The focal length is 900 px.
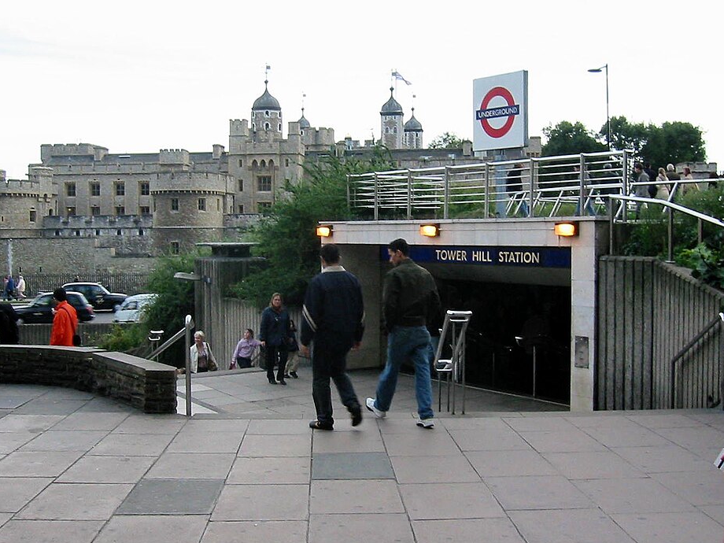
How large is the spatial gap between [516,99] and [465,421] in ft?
28.9

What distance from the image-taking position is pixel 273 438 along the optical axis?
25.5 feet

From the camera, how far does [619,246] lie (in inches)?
492

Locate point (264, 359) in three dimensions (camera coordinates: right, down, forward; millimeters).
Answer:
(-2145, 1919, 19640)

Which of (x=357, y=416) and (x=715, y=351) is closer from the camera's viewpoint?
(x=357, y=416)

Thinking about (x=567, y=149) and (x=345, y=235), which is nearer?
(x=345, y=235)

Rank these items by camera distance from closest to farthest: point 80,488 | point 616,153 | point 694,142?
point 80,488, point 616,153, point 694,142

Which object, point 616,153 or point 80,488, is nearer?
point 80,488

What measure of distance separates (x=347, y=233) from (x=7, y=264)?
6609cm

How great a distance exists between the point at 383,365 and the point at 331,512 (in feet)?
41.3

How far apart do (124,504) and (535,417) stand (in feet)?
13.9

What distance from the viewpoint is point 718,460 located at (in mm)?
4390

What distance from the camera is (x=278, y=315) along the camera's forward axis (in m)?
15.3

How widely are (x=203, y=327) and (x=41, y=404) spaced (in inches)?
562

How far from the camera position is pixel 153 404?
8.73m

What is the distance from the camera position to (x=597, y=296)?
12.3 m

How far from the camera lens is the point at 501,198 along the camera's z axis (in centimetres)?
1541

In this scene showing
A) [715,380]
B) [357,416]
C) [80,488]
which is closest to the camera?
[80,488]

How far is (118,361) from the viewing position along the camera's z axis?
931 cm

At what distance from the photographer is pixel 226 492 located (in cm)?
623

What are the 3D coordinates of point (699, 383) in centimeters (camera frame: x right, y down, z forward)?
(385, 128, 1037)

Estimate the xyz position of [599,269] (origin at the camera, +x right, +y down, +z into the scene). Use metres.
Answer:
(3.24, -0.03, 12.33)

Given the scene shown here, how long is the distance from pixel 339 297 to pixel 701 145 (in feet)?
224
